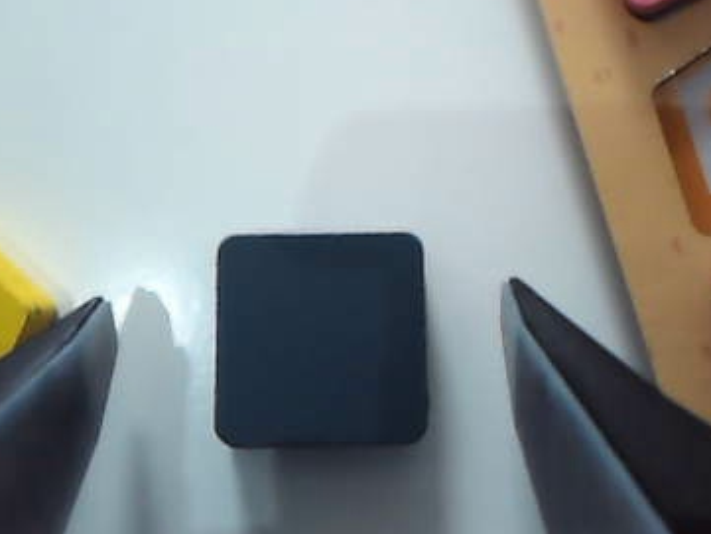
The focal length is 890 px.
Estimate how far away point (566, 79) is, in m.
0.141
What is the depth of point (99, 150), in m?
0.150
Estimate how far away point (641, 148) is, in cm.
13.9
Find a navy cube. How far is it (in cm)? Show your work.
Position in the image: (320, 337)
Endpoints: (322, 233), (322, 448)
Apparent size = 448 - 233 = 215 px
Actual size ≈ 3.2 cm
Depth = focal length × actual size / apparent size = 890 × 3.2 / 215 = 13.2 cm
